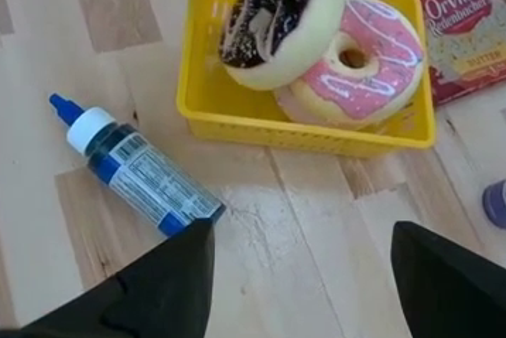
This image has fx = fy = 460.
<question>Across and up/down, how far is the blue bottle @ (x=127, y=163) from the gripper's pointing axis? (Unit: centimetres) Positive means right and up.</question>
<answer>(-8.4, -3.4)</answer>
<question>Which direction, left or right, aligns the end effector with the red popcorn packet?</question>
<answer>right</answer>
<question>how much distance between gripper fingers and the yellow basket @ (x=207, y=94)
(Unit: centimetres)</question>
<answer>21.6</answer>
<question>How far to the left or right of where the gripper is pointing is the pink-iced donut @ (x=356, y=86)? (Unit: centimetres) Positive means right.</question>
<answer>4.3</answer>
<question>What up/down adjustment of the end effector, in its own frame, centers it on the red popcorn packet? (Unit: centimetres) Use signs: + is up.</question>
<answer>1.2</answer>
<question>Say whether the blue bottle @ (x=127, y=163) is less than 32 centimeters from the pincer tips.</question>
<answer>Yes.</answer>
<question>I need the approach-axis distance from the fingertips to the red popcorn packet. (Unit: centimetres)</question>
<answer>28.7</answer>
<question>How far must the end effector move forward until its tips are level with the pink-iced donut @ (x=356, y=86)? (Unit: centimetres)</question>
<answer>16.1</answer>
